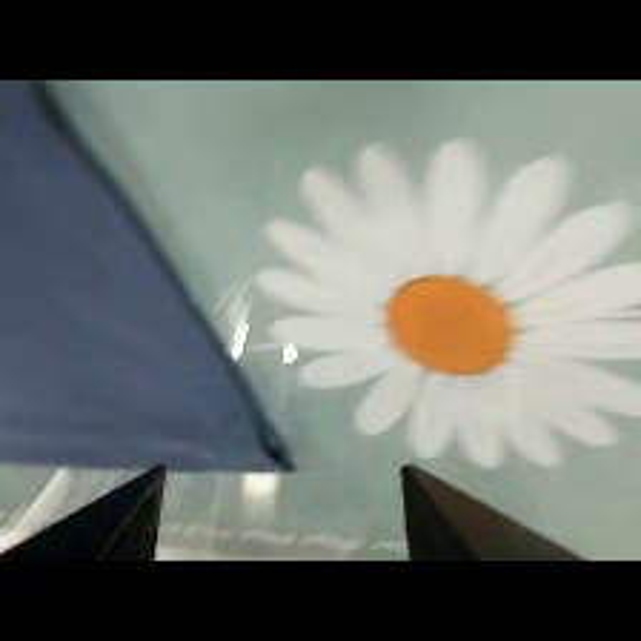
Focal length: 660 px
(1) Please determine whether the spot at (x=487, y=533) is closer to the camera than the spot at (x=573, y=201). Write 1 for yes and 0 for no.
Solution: 1
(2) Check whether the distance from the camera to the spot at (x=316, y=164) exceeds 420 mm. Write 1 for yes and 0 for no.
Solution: 0
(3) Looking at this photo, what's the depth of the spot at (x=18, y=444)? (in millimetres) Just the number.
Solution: 338
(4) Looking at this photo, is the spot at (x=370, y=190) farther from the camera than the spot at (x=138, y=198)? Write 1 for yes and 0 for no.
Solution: 0
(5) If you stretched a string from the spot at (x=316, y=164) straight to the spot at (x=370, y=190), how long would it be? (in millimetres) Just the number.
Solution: 17
